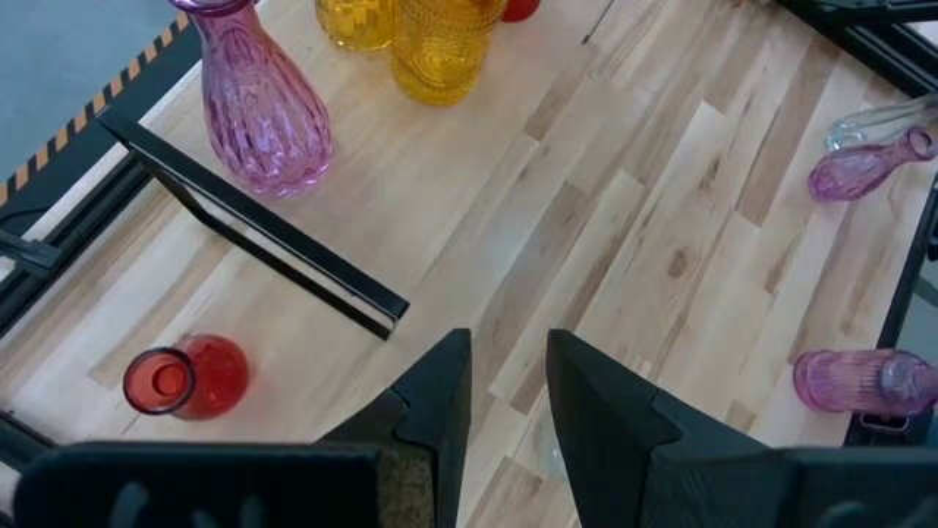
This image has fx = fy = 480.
Q: Which way, right or left, should the view swing so the shot moves off the ribbed pink vase at column 266, row 109 and onto the yellow vase at column 444, row 28?
A: right
Q: Is 'go left' good advice for getting the gripper to the red vase at column 183, row 379, judging by the camera view?
A: yes
Q: An instruction says 'move ___ from the yellow vase at column 444, row 28 to reach the ribbed pink vase at column 266, row 109' in the camera's view. Which word would make it wrong, right or left?
A: right
Q: If the gripper moves left in the camera's view, relative to the red vase at column 183, row 379 is it heading toward it or away from it?
A: toward it
